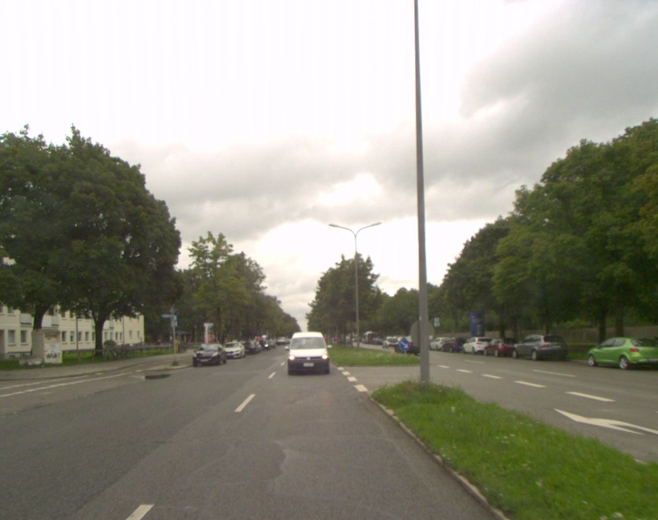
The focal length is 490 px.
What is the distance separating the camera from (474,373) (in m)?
19.7

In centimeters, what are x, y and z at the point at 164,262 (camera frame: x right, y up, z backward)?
(-1175, -25, -3442)

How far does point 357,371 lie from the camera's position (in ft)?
70.1

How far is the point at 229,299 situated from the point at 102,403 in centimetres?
3522

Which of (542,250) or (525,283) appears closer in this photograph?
(542,250)

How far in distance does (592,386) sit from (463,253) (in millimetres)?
33027

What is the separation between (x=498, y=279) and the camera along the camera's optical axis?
120ft

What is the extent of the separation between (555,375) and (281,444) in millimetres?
15027

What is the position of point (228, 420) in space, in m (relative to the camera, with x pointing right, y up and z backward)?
(-2.07, -3.29, -9.47)

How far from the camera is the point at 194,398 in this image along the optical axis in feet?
44.1

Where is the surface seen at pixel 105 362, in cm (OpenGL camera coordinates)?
(-1517, -690, -3145)

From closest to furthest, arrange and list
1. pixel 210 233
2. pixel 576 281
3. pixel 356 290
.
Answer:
1. pixel 576 281
2. pixel 356 290
3. pixel 210 233

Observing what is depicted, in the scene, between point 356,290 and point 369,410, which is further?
point 356,290

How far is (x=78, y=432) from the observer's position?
8611mm

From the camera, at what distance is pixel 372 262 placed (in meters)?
44.4

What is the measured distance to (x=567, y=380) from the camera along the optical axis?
1664 centimetres

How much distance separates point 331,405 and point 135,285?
926 inches

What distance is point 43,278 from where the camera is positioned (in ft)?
90.5

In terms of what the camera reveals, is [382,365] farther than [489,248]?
No

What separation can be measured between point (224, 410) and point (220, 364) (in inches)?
781

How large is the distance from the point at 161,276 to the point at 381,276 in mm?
19451

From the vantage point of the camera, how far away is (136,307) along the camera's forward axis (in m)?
35.6

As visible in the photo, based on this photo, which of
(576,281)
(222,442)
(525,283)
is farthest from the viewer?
(525,283)
